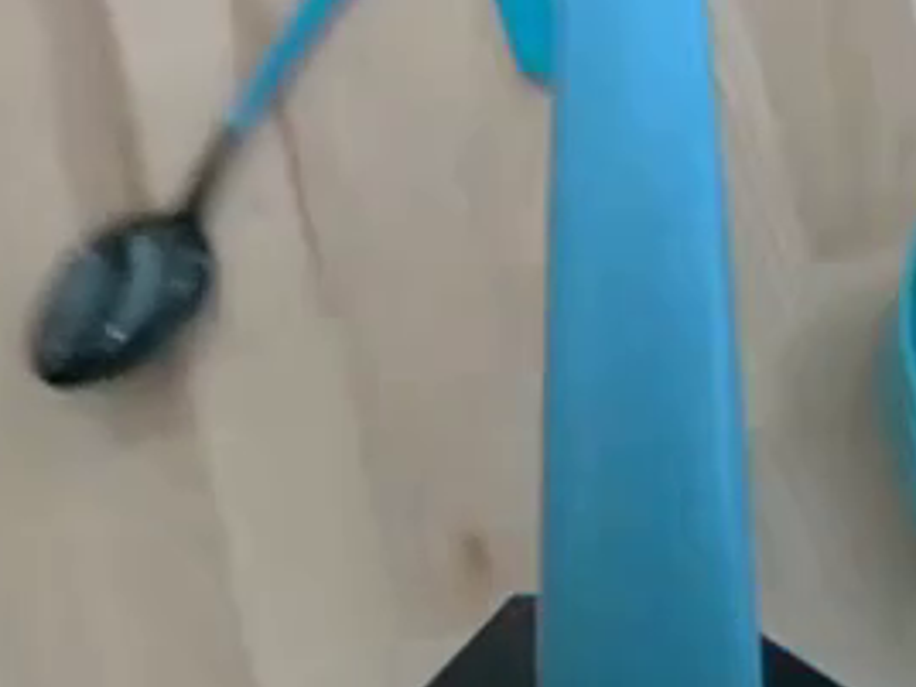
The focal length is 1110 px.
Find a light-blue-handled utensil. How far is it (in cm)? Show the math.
Pixel: (644, 309)
Edge pixels: (545, 440), (743, 440)
Size in the image = 743 - 545 = 198 px
True size: about 1.3 cm
Depth = focal length * true size / size in the image = 1110 * 1.3 / 198 = 7.3 cm
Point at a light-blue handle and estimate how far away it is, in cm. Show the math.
Pixel: (647, 647)
Edge pixels: (545, 440), (743, 440)
Size in the image = 743 - 545 = 198 px
True size: about 1.3 cm
Depth = focal length * true size / size in the image = 1110 * 1.3 / 198 = 7.3 cm
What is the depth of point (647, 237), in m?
0.080
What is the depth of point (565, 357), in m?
0.077
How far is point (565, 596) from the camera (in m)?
0.073
